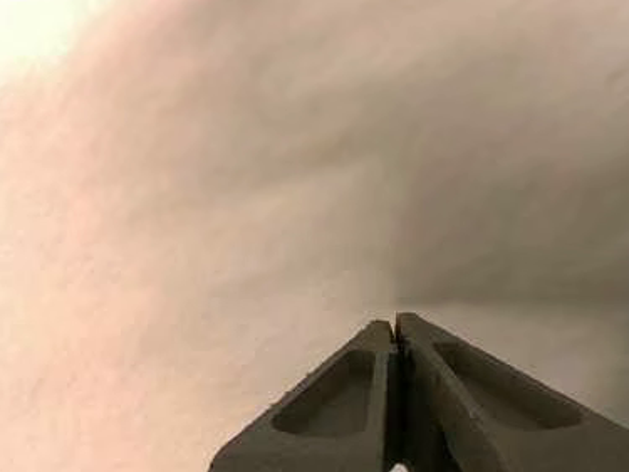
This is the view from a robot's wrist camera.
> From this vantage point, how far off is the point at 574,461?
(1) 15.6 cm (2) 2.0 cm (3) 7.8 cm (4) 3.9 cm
(3)
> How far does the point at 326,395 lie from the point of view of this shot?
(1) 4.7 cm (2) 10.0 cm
(2)
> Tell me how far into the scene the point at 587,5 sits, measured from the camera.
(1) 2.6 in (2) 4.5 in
(2)
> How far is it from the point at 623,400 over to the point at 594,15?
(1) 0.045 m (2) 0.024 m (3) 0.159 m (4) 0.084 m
(4)
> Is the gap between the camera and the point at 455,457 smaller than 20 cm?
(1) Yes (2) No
(1)
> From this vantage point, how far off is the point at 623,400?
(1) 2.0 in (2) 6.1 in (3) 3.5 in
(2)
